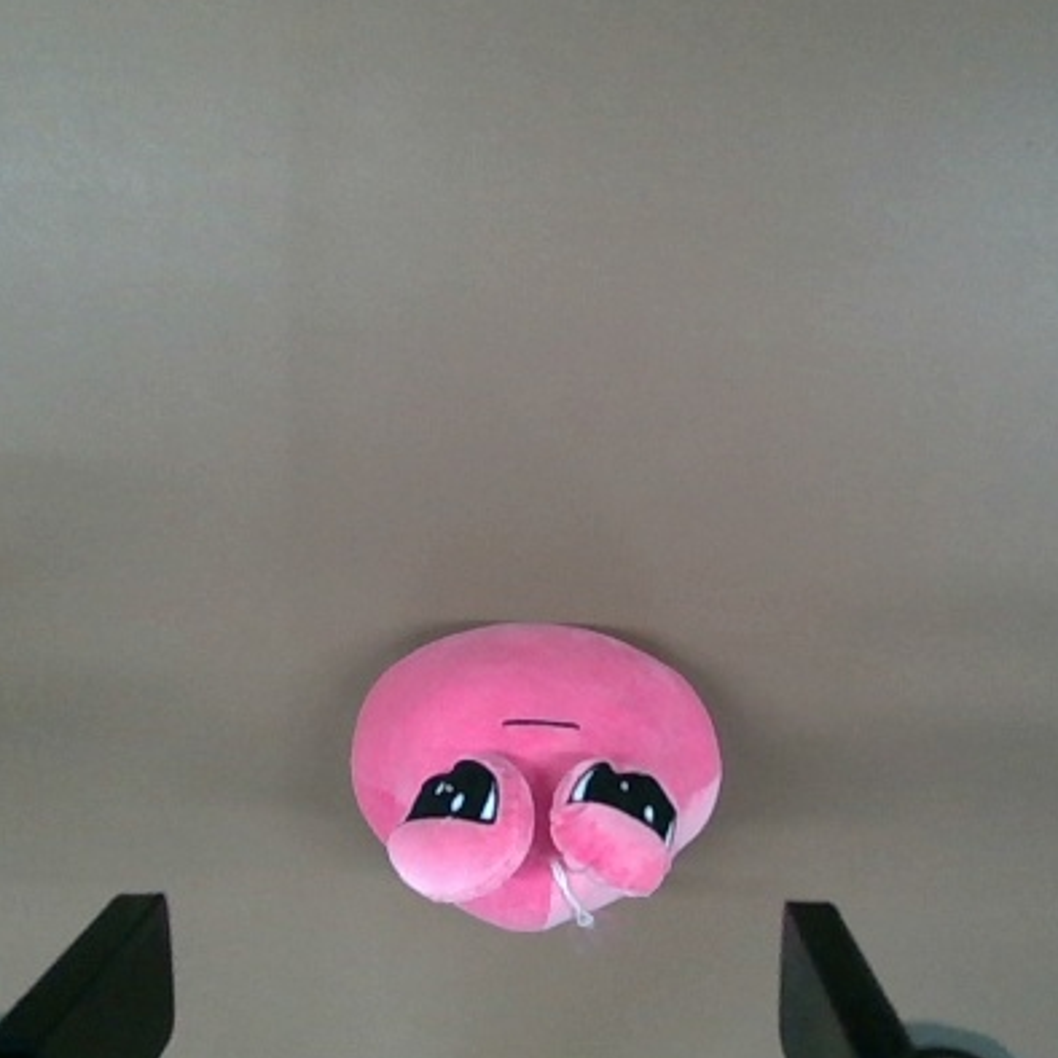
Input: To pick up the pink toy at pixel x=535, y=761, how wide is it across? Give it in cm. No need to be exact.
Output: 18 cm
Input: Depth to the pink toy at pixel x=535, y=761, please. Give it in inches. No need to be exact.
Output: 18 in
